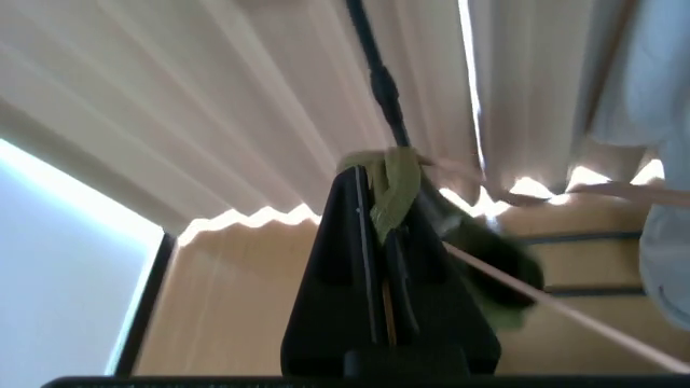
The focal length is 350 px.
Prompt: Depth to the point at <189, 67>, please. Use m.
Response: Approximately 0.806 m

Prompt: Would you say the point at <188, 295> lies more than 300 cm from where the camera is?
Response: No

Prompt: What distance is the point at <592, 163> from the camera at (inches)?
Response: Approximately 39.8 in

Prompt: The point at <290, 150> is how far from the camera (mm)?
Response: Approximately 1079 mm

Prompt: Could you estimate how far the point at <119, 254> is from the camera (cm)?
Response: Approximately 140.5 cm

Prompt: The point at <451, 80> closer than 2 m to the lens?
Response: Yes

